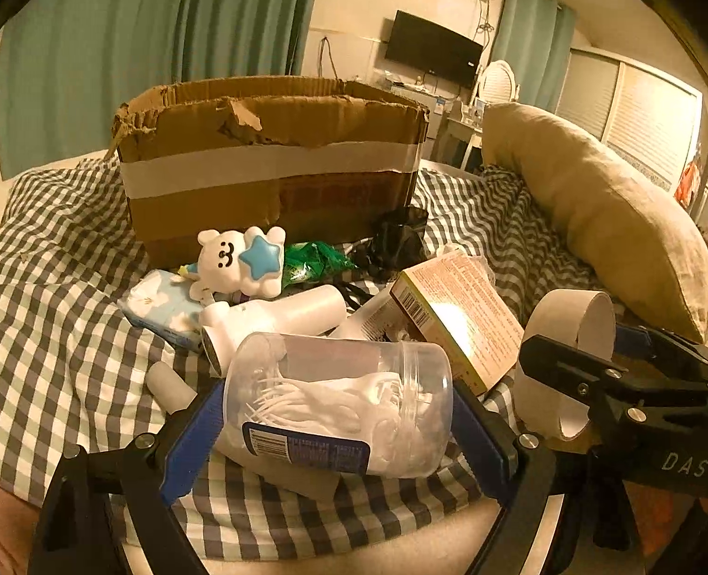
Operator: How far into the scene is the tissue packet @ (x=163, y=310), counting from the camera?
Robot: 0.168 metres
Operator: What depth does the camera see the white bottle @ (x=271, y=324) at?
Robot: 0.164 metres
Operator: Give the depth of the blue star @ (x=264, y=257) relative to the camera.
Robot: 0.182 metres
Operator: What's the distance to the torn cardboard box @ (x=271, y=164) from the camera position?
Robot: 0.192 metres
